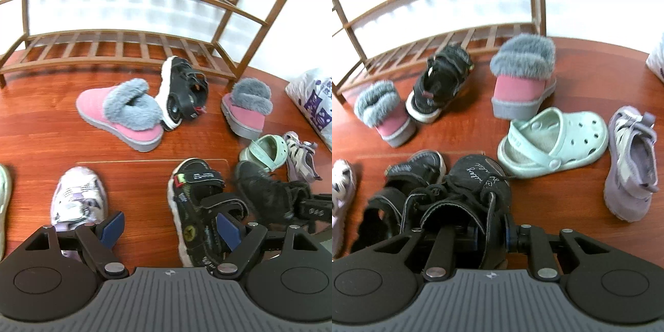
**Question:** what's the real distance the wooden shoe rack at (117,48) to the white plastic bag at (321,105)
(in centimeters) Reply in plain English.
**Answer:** The wooden shoe rack at (117,48) and the white plastic bag at (321,105) sit about 70.6 cm from each other.

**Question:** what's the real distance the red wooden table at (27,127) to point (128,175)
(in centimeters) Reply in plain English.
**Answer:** The red wooden table at (27,127) and point (128,175) sit about 24.0 cm from each other.

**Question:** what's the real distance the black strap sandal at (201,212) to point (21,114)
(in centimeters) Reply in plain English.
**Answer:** The black strap sandal at (201,212) and point (21,114) sit about 41.5 cm from each other.

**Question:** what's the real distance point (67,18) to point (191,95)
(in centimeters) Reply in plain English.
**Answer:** Point (67,18) and point (191,95) sit about 51.5 cm from each other.

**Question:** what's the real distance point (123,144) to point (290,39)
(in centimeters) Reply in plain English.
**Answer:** Point (123,144) and point (290,39) sit about 83.7 cm from each other.

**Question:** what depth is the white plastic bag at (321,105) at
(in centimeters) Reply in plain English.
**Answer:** The range from the camera to the white plastic bag at (321,105) is 50.3 cm.

